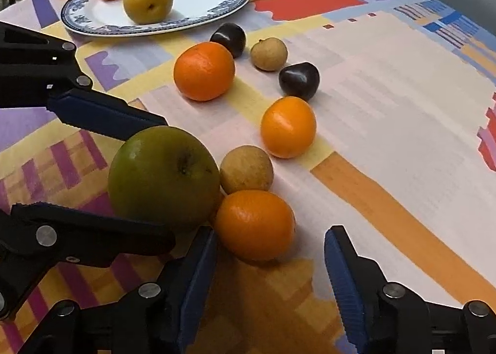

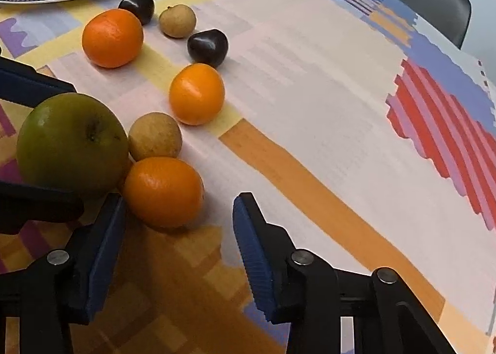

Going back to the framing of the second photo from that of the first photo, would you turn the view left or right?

right

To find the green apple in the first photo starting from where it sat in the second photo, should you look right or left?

right

